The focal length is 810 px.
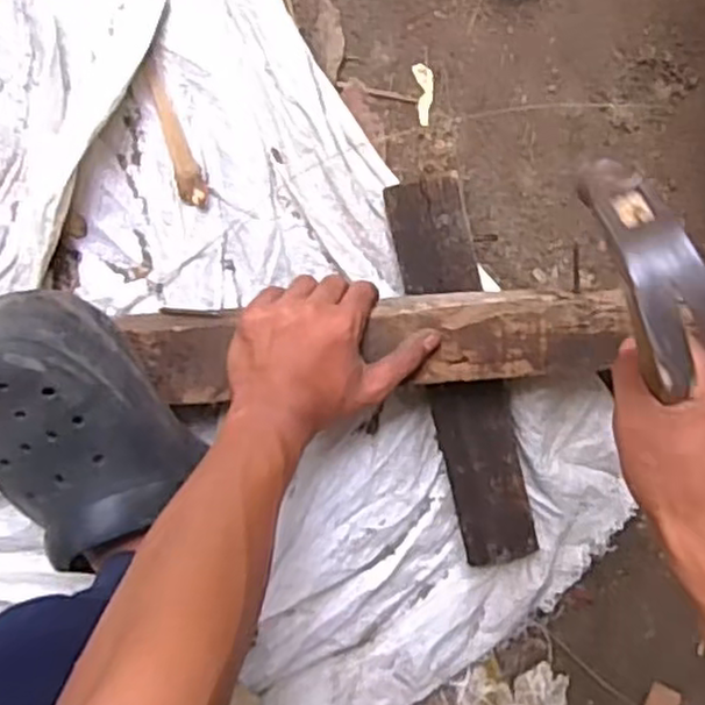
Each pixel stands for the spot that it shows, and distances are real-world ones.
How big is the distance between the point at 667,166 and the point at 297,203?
0.314 m

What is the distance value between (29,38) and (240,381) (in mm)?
292

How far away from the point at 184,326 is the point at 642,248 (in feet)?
1.161

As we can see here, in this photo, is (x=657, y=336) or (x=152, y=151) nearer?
(x=657, y=336)

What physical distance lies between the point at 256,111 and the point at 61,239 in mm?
168

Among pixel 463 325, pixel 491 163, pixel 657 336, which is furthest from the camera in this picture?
pixel 491 163

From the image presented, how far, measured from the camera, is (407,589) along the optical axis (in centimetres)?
71.5

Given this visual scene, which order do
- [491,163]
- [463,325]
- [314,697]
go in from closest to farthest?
[463,325]
[491,163]
[314,697]

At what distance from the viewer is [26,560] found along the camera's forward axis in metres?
0.674

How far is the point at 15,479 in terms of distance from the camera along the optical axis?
22.16 inches

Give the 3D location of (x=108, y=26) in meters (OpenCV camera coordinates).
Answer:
(-0.176, -0.238, 0.586)

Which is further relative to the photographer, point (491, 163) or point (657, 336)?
point (491, 163)

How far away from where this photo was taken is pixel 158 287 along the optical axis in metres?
0.640

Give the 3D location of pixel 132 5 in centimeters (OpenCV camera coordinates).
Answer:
(-16.1, -25.6, 58.8)

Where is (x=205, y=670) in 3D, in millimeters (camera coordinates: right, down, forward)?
(-53, 117, 346)

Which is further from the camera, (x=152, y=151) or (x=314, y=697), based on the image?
(x=314, y=697)

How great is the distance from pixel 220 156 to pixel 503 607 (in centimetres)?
43.7

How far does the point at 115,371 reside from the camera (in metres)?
0.542

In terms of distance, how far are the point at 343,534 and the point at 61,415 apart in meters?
0.241

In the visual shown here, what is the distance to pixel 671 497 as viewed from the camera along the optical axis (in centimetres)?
42.2

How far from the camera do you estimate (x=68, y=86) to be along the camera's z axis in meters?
0.586

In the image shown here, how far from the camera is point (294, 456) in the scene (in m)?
0.520

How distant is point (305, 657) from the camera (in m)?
0.691
